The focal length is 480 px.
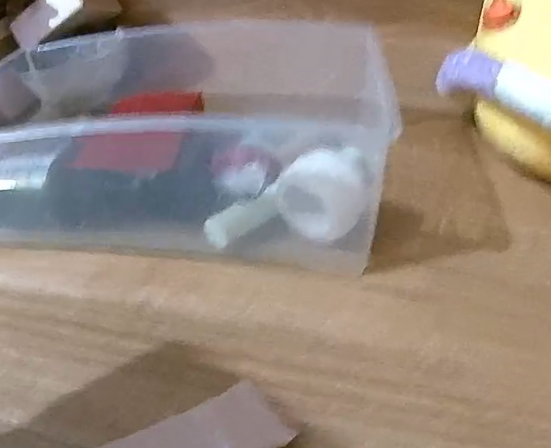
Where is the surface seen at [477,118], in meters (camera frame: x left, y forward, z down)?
(-0.139, 0.303, -0.078)

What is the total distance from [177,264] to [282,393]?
0.294ft

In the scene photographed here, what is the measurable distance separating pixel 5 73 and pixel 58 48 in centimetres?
4.5

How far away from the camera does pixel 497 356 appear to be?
184 mm

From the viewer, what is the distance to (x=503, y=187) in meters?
0.288

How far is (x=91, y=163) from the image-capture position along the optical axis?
20.1 centimetres

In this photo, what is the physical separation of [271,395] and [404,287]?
0.084 m

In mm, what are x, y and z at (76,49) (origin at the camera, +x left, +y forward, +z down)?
(139, 326, -139)

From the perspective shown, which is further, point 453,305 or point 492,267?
point 492,267

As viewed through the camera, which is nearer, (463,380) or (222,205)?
(463,380)

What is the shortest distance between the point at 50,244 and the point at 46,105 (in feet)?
0.551

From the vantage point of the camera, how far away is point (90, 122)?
18.9cm

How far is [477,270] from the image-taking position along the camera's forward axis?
0.740 feet

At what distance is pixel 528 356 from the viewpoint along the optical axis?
0.603 feet

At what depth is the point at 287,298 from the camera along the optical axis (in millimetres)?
210

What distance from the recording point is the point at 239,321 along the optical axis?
0.200 metres

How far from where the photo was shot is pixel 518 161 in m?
0.282

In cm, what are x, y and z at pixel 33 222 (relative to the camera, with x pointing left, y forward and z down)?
(12.6, 23.1, -0.5)

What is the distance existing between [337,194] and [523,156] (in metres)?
0.158

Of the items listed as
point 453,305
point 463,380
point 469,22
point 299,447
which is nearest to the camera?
point 299,447

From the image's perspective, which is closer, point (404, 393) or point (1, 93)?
point (404, 393)

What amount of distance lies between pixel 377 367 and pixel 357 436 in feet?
0.105

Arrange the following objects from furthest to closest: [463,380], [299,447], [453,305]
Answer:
[453,305] > [463,380] > [299,447]
